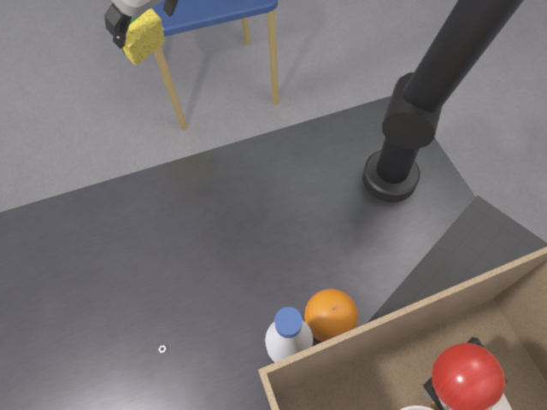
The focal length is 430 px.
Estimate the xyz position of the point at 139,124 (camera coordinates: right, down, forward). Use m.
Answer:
(-0.523, -0.318, 1.718)

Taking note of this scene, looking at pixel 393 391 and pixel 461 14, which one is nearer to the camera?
pixel 461 14

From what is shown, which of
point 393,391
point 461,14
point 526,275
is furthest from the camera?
point 393,391

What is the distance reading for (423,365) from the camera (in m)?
0.640

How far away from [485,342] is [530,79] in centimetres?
154.9

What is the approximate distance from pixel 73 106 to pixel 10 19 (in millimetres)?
679

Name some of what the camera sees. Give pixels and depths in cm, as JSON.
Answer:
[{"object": "bottle", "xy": [287, 335], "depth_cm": 45.3}, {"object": "sponge", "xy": [144, 37], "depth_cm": 70.6}]

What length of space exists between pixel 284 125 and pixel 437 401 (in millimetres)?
1288

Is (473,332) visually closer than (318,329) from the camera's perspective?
No

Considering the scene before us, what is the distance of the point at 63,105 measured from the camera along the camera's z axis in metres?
1.781

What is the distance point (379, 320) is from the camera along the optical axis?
463mm

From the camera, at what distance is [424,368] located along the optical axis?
0.637m

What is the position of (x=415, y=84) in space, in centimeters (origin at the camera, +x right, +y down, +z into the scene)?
(19.6, -16.7, 57.5)

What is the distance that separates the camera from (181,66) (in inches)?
73.64

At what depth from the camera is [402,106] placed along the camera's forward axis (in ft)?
1.972

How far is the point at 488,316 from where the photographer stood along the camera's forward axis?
670 millimetres

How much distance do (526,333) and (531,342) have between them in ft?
0.048

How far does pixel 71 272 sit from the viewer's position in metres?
0.748
